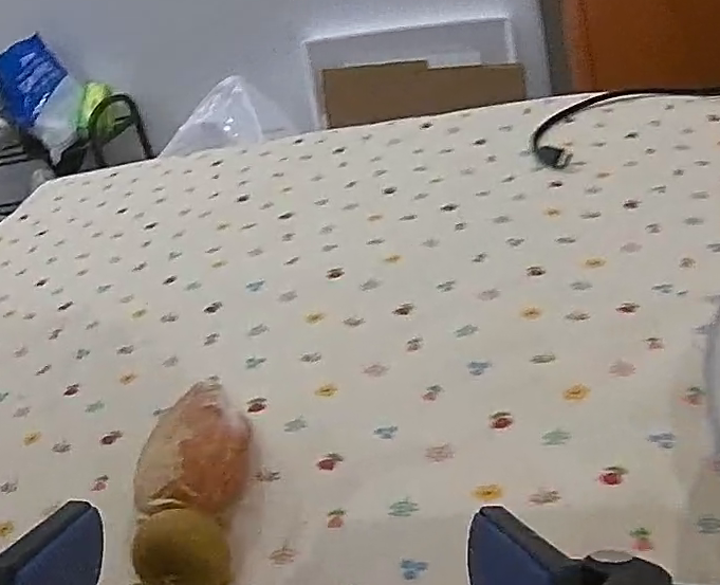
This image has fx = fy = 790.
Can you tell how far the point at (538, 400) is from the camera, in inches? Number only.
9.8

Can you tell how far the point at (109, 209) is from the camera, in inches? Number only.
19.1

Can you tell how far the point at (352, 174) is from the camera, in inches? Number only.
17.5

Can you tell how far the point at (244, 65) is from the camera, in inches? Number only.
68.7

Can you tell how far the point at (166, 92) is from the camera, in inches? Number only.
71.8

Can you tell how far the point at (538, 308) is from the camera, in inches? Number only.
11.5

